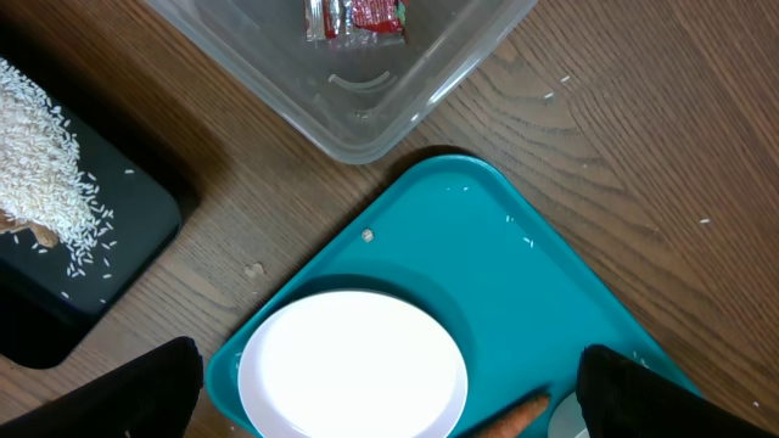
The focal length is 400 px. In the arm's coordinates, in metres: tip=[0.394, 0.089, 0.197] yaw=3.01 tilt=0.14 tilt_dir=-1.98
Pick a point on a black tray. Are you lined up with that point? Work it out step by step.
Black tray: pixel (46, 320)
Spot straight below the gripper: (378, 179)
Error right in the image: about -0.266 m
Error up in the image: about -0.117 m
Image right, in the arm's axes = (cos(yaw), sin(yaw)) = (cos(3.01), sin(3.01)) = (-0.991, 0.131)
Image up, in the arm's axes = (-sin(yaw), cos(yaw)) = (-0.131, -0.991)
Move = error right * image right + error up * image up = -0.266 * (-0.991, 0.131) + (-0.117) * (-0.131, -0.991) = (0.279, 0.081) m
Target = tip + move = (0.394, 0.089) + (0.279, 0.081) = (0.673, 0.170) m
Distance to move = sqrt(0.279^2 + 0.081^2) = 0.291 m
Lined up (within 0.02 m)? 0.291 >= 0.02, so no
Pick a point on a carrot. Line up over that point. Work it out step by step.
Carrot: pixel (517, 419)
Spot straight below the gripper: (378, 179)
Error right in the image: about 0.122 m
Error up in the image: about -0.208 m
Image right, in the arm's axes = (cos(yaw), sin(yaw)) = (cos(3.01), sin(3.01)) = (-0.991, 0.131)
Image up, in the arm's axes = (-sin(yaw), cos(yaw)) = (-0.131, -0.991)
Move = error right * image right + error up * image up = 0.122 * (-0.991, 0.131) + (-0.208) * (-0.131, -0.991) = (-0.094, 0.222) m
Target = tip + move = (0.394, 0.089) + (-0.094, 0.222) = (0.300, 0.311) m
Distance to move = sqrt((-0.094)^2 + 0.222^2) = 0.241 m
Lined up to begin with (within 0.02 m)? 0.241 >= 0.02, so no
